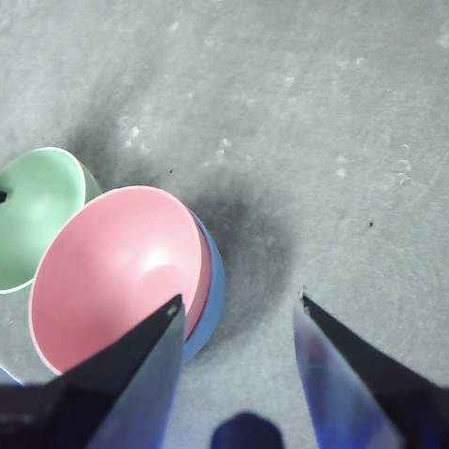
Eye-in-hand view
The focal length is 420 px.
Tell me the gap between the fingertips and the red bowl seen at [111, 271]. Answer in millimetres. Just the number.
276
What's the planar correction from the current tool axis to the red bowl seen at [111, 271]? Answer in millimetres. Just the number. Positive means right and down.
[-116, 107]
